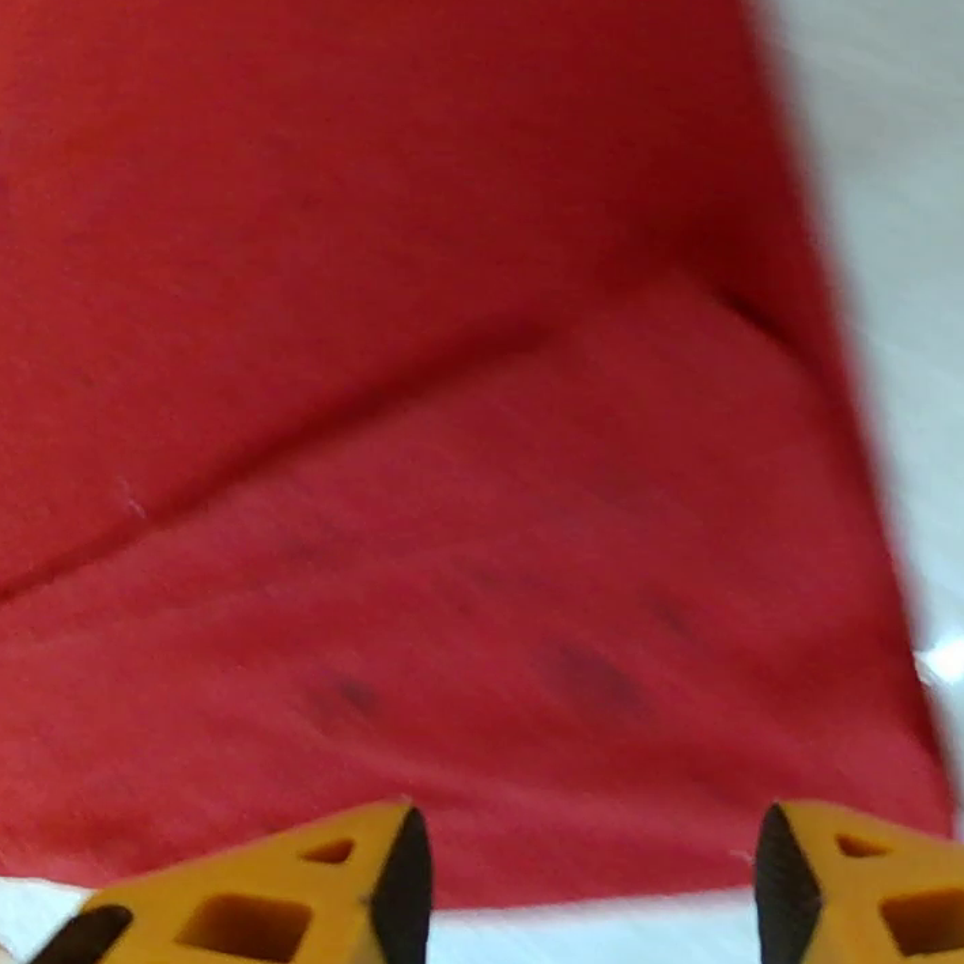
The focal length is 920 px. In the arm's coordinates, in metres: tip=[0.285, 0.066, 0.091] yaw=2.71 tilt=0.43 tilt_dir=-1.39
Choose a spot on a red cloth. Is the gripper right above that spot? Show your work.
Red cloth: pixel (268, 366)
Where the gripper would land: (698, 551)
Gap right in the image: about -0.096 m
Gap up in the image: about 0.034 m
Image right, in the arm's axes = (cos(yaw), sin(yaw)) = (cos(2.71), sin(2.71)) = (-0.908, 0.418)
Image up, in the arm's axes = (-sin(yaw), cos(yaw)) = (-0.418, -0.908)
Move = gap right * image right + gap up * image up = -0.096 * (-0.908, 0.418) + 0.034 * (-0.418, -0.908) = (0.073, -0.071) m
New position = tip + move = (0.285, 0.066) + (0.073, -0.071) = (0.358, -0.005) m
Distance to move = sqrt(0.073^2 + (-0.071)^2) = 0.102 m
Lined up (within 0.02 m)? 0.102 >= 0.02, so no
